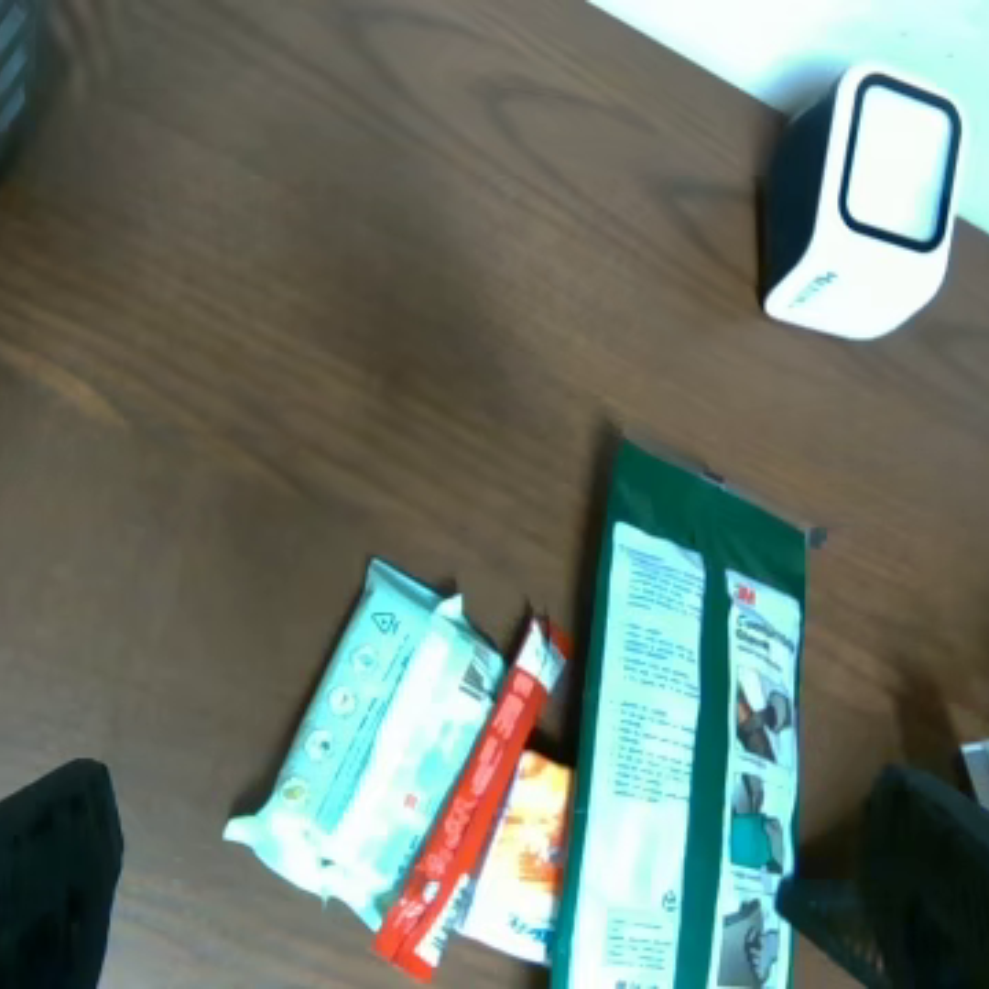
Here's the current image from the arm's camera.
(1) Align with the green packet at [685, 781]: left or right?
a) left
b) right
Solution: b
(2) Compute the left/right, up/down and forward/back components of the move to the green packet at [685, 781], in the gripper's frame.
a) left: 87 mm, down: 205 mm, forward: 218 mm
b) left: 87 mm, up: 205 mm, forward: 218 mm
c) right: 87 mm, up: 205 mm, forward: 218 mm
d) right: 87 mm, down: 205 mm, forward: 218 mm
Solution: d
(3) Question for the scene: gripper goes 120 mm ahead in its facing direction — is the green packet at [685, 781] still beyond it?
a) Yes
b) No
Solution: a
